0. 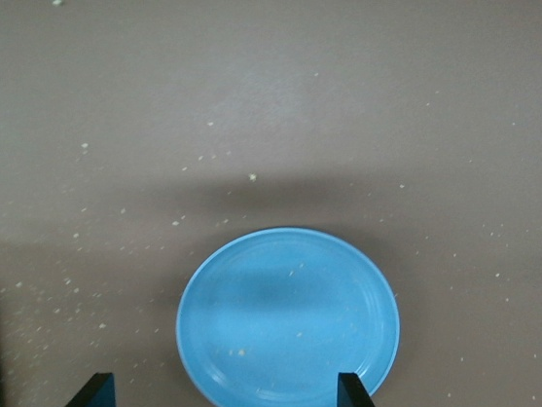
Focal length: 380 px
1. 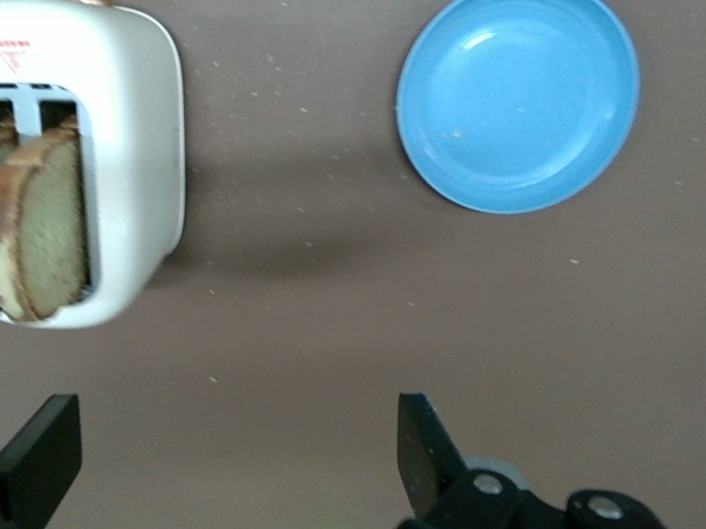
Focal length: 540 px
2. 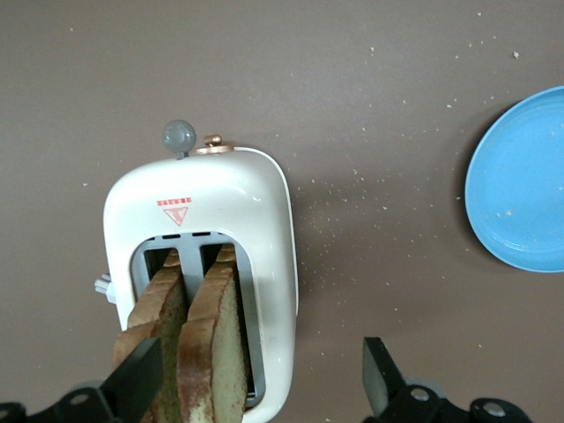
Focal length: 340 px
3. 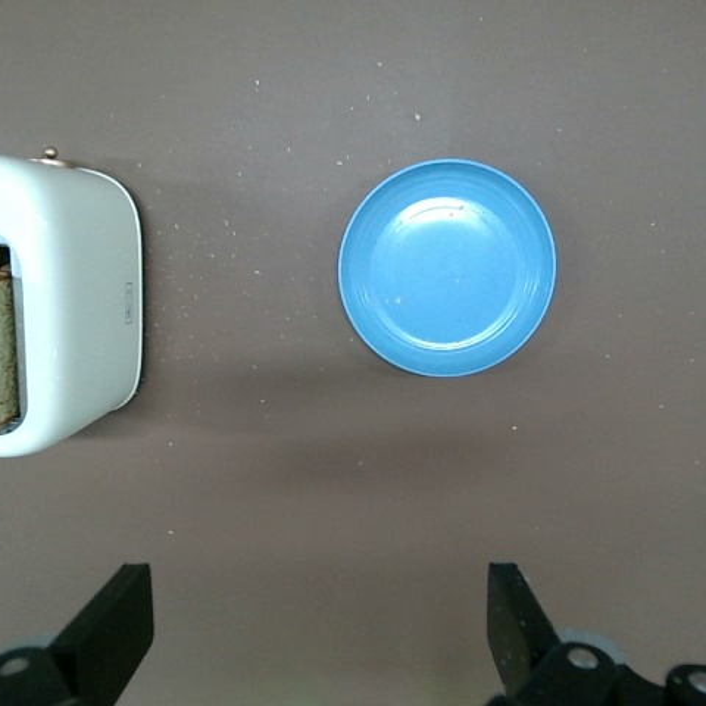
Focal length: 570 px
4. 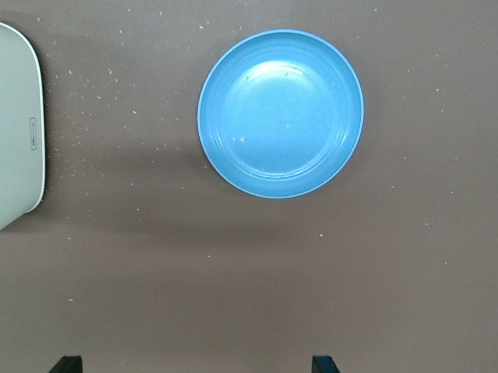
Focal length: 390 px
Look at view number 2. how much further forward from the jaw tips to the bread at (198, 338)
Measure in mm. The gripper's remaining advance to be level with the bread at (198, 338) is 22 mm.
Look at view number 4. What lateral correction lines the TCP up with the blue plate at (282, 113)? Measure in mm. For the fingers to line up with the blue plate at (282, 113), the hand should shift 83 mm to the right.
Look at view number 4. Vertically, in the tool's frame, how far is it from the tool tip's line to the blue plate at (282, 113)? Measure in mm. From the hand camera's perspective, the blue plate at (282, 113) is offset from the gripper centerline by 162 mm up.
